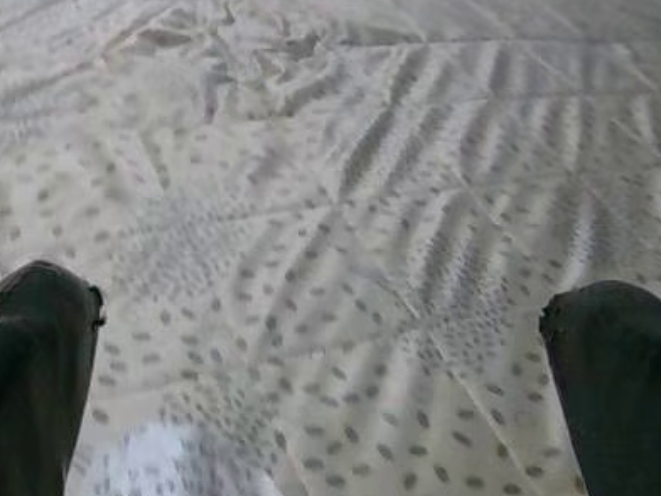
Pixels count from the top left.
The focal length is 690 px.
The 3D distance between point (309, 431) and point (203, 220) comes to 5.7 in.
The camera depth at point (262, 451) is 11.4 in.
The camera is separated from point (402, 490) by 11.5 in.
The camera is separated from point (309, 431) by 11.9 in.
Taking depth into account, point (361, 164) and point (402, 490) are 9.2 in apart.
distance from point (216, 485) to point (262, 451) is roughly 1.9 in
The distance from the camera to point (203, 220) comes out to 15.3 in.
Of point (361, 164) and point (216, 485), the camera is farther from point (361, 164).
